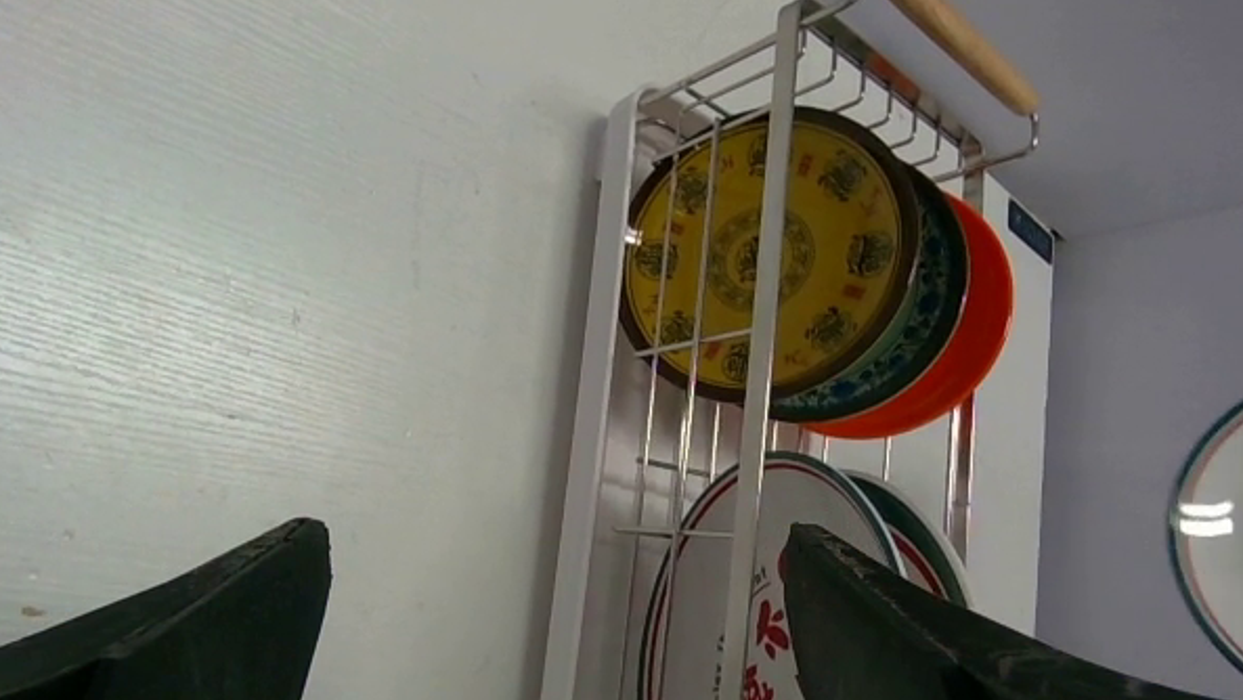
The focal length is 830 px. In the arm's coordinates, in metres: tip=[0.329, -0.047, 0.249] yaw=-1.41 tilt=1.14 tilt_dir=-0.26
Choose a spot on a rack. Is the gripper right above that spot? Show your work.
Rack: pixel (650, 441)
Spot straight below the gripper: (186, 530)
Error right in the image ~ 0.241 m
Error up in the image ~ 0.051 m
Image right, in the arm's axes = (cos(yaw), sin(yaw)) = (cos(-1.41), sin(-1.41)) = (0.160, -0.987)
Image up, in the arm's axes = (-sin(yaw), cos(yaw)) = (0.987, 0.160)
Move = error right * image right + error up * image up = 0.241 * (0.160, -0.987) + 0.051 * (0.987, 0.160) = (0.089, -0.230) m
Target = tip + move = (0.329, -0.047) + (0.089, -0.230) = (0.418, -0.277) m
Length of the move = sqrt(0.089**2 + (-0.230)**2) = 0.247 m
Lined up (within 0.02 m)? 0.247 >= 0.02, so no
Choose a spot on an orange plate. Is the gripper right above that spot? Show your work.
Orange plate: pixel (958, 372)
Spot straight below the gripper: (186, 530)
Error right in the image ~ 0.321 m
Error up in the image ~ 0.081 m
Image right, in the arm's axes = (cos(yaw), sin(yaw)) = (cos(-1.41), sin(-1.41)) = (0.160, -0.987)
Image up, in the arm's axes = (-sin(yaw), cos(yaw)) = (0.987, 0.160)
Move = error right * image right + error up * image up = 0.321 * (0.160, -0.987) + 0.081 * (0.987, 0.160) = (0.131, -0.304) m
Target = tip + move = (0.329, -0.047) + (0.131, -0.304) = (0.460, -0.351) m
Length of the move = sqrt(0.131**2 + (-0.304)**2) = 0.331 m
Lined up (within 0.02 m)? 0.331 >= 0.02, so no
